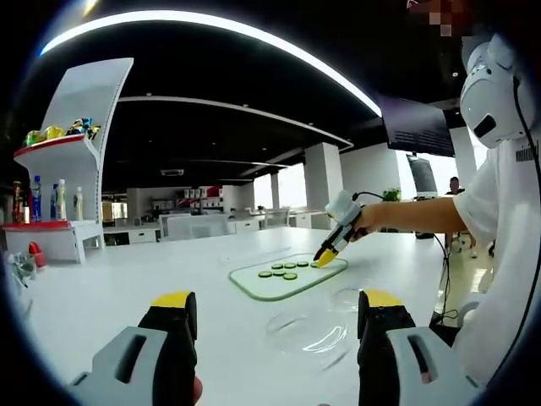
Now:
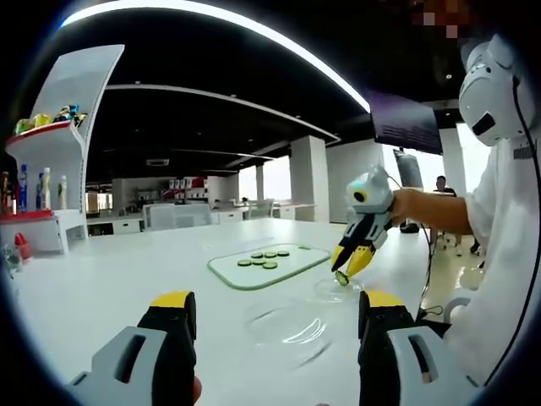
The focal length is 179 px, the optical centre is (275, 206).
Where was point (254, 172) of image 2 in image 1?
[269, 180]
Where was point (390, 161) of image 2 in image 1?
[404, 166]
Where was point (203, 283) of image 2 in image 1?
[224, 294]
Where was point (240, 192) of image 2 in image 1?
[255, 200]
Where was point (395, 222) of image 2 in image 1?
moved
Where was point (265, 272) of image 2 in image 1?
[286, 283]
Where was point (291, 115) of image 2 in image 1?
[303, 122]
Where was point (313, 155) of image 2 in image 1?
[327, 161]
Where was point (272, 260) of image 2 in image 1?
[292, 270]
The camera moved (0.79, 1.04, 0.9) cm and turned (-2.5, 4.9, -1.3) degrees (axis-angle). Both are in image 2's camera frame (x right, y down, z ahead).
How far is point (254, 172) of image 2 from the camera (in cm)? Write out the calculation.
Match in image 1: (269, 180)
Lens distortion: small
Without the rotation = (269, 180) rotated by (2.5, -4.9, 1.3) degrees = (254, 171)
Parallax in y = 171 - 172 = -1 px, too small to triangulate
Depth ≈ 587.5 cm
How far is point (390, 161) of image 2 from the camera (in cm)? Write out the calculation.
Match in image 1: (404, 166)
Lens distortion: too large to triangulate
Depth ≈ 390.6 cm
